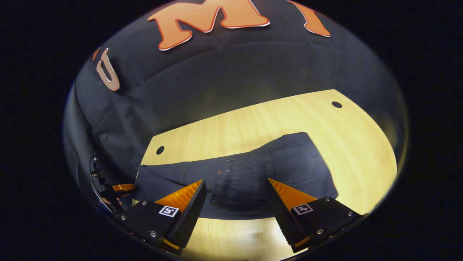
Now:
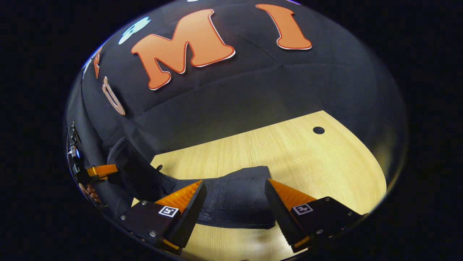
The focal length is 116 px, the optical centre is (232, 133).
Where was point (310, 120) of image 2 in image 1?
[325, 96]
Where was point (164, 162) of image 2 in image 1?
[166, 143]
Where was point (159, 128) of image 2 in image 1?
[162, 100]
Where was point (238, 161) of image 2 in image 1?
[265, 132]
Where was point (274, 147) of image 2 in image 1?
[300, 118]
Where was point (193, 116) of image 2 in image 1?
[210, 81]
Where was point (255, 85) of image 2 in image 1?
[283, 54]
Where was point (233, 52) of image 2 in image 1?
[268, 22]
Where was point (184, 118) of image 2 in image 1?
[198, 84]
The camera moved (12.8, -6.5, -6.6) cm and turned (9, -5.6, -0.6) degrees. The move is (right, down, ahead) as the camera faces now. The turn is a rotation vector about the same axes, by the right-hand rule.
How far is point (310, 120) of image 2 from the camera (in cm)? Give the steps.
Match in image 1: (325, 96)
Lens distortion: too large to triangulate
Estimated depth ≈ 43.7 cm
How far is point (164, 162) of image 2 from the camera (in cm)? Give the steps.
Match in image 1: (166, 143)
Lens distortion: too large to triangulate
Estimated depth ≈ 61.2 cm
